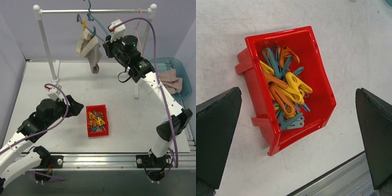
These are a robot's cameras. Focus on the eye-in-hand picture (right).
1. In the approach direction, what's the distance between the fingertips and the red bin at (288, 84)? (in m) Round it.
0.13 metres.
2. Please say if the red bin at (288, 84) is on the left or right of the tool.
Left.
